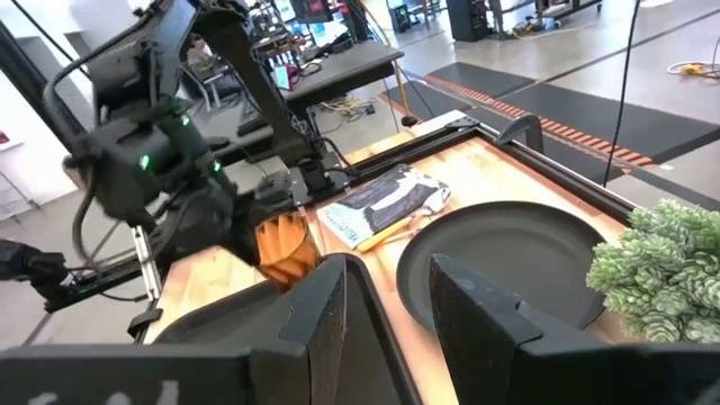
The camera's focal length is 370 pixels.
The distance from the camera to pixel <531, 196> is 23.0 inches.
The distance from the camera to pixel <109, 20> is 185.3 inches.
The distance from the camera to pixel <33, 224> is 166.4 inches.
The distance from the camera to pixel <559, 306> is 16.1 inches.
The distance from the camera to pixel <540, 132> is 28.6 inches.
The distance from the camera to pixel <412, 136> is 35.4 inches.
